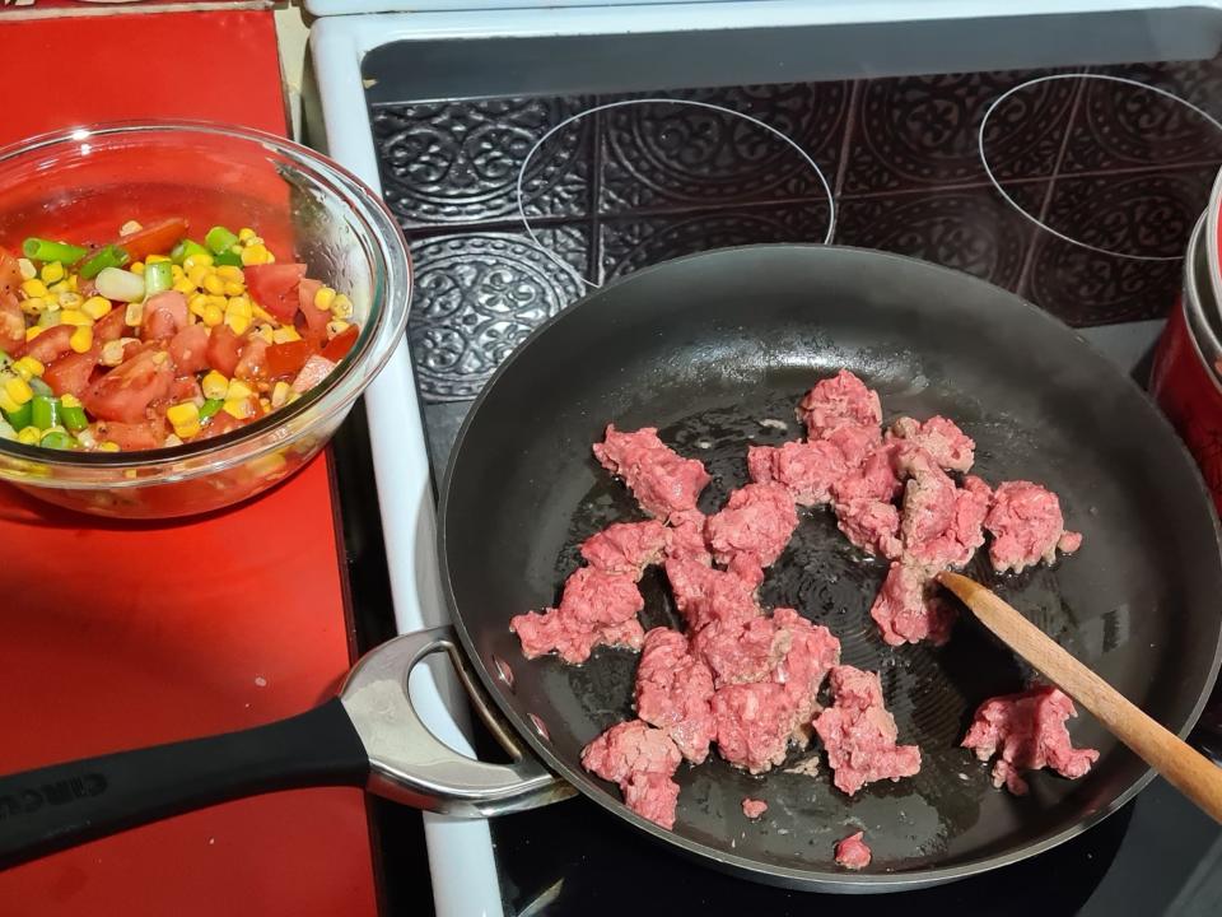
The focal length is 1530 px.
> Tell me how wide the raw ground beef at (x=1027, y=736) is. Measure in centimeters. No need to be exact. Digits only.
4
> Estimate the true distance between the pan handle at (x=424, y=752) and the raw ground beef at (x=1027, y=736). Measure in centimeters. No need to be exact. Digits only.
24
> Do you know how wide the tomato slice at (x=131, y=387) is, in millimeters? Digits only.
24
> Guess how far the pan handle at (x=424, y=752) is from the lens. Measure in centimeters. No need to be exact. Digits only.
55
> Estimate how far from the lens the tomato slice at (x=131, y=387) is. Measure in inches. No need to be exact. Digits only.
24
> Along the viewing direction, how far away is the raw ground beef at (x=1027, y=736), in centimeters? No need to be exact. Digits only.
61
